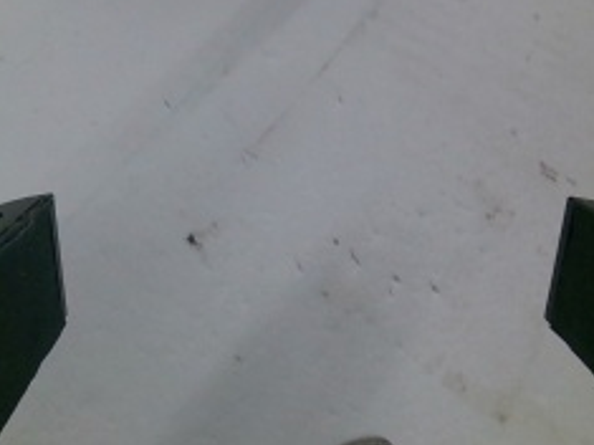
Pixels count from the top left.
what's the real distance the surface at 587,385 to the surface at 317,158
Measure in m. Roughly 0.124 m
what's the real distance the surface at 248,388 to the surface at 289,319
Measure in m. Roughly 0.026 m
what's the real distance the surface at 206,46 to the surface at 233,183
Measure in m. Roughly 0.065 m
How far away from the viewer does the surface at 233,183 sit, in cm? Roughly 20.6 cm
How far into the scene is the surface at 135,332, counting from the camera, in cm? Roughly 18.0 cm
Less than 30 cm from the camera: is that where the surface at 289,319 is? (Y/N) Y
